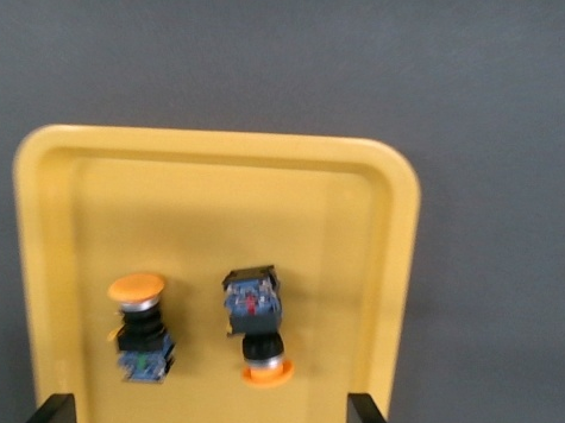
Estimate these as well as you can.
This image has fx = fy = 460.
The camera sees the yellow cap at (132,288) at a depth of 329 millimetres.
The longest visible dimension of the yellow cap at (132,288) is 39 millimetres.
